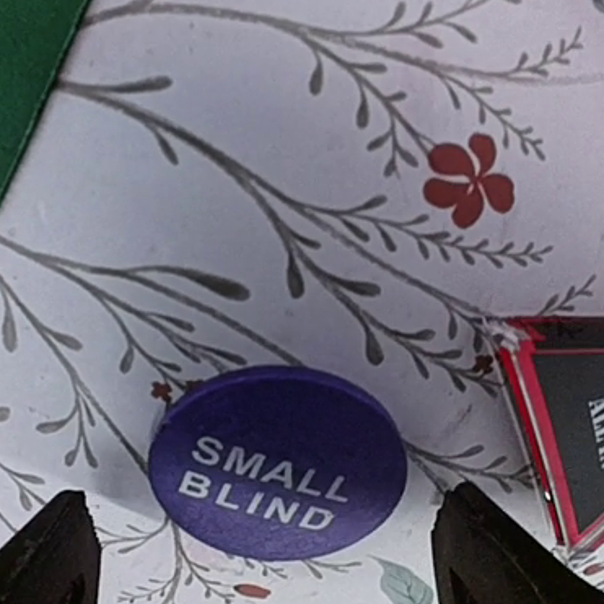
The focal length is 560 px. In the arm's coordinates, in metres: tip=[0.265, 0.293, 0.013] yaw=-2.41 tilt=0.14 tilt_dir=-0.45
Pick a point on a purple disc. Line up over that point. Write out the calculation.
Purple disc: at (279, 464)
Spot straight below the gripper: (265, 516)
Error right in the picture ≈ 0.002 m
Error up in the picture ≈ 0.013 m
Picture right, in the arm's axes = (cos(yaw), sin(yaw)) = (cos(-2.41), sin(-2.41)) = (-0.744, -0.668)
Picture up, in the arm's axes = (-sin(yaw), cos(yaw)) = (0.668, -0.744)
Move = error right × picture right + error up × picture up = 0.002 × (-0.744, -0.668) + 0.013 × (0.668, -0.744) = (0.007, -0.011) m
Goal = tip + move = (0.265, 0.293) + (0.007, -0.011) = (0.272, 0.282) m
Length of the move = √(0.007² + (-0.011)²) = 0.013 m
Lined up before moving (within 0.02 m)? 0.013 < 0.02, so yes
